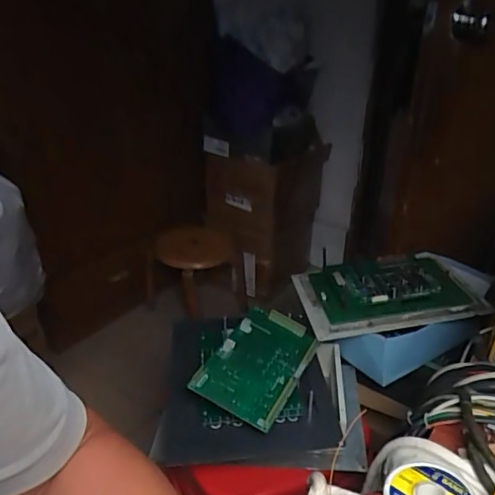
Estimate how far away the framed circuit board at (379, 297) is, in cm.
90.7
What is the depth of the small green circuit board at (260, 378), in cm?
72.3
